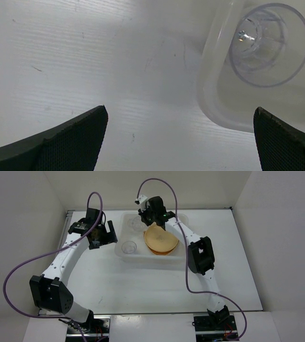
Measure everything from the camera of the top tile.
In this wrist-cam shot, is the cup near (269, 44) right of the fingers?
Yes.
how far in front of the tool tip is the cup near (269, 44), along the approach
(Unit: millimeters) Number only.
173
